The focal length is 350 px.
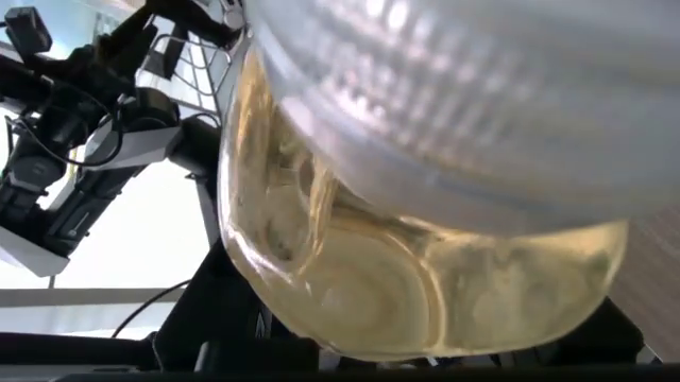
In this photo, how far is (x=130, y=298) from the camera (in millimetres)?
1515

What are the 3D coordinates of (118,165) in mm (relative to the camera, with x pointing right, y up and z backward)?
(-318, 37, -497)

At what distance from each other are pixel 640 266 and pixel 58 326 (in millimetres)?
1769

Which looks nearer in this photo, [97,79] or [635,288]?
[635,288]

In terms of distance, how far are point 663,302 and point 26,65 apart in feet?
2.22

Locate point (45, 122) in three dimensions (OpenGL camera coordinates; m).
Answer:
(-0.380, 0.088, -0.444)

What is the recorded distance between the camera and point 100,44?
1.478 ft

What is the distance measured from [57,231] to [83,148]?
15.4 cm

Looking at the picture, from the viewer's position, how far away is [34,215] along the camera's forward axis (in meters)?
0.51

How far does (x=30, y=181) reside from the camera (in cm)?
48.3

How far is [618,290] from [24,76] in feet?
2.13

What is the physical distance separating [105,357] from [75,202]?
1.032 ft

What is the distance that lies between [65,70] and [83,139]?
0.298ft

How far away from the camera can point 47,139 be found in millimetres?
453

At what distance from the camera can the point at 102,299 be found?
4.782 ft

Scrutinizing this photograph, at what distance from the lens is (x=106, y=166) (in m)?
0.49

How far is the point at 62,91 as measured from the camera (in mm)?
436

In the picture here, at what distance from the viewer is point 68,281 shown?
1428 millimetres

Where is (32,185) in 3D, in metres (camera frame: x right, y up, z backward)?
(-0.434, 0.008, -0.486)
